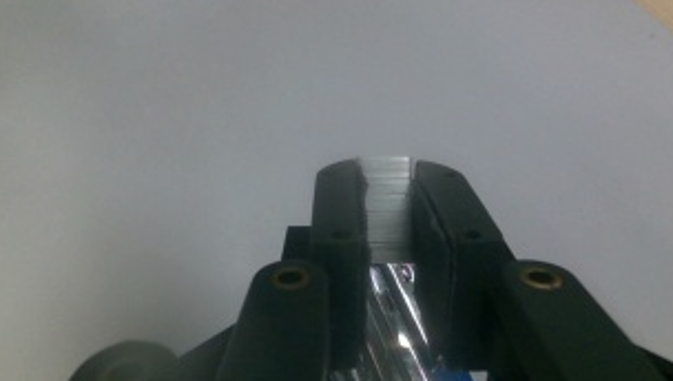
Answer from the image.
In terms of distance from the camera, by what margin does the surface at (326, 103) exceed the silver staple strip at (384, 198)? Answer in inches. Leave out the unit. 4.6
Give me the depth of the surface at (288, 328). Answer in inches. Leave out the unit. 2.4
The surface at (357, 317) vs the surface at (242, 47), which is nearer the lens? surface at (357, 317)
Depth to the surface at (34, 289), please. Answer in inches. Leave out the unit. 6.8
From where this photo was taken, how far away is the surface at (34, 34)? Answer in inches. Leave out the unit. 9.5
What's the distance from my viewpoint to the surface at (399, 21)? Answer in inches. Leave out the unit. 9.6
